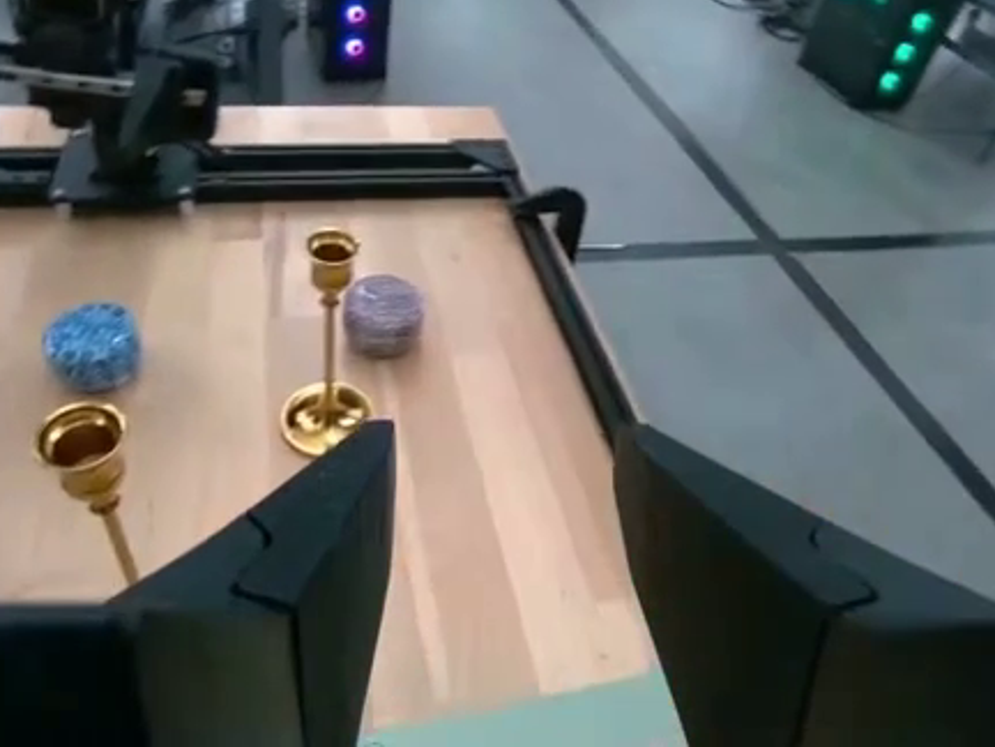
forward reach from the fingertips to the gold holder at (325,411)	15 in
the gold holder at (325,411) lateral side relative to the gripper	left
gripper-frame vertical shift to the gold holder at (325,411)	down 7 in
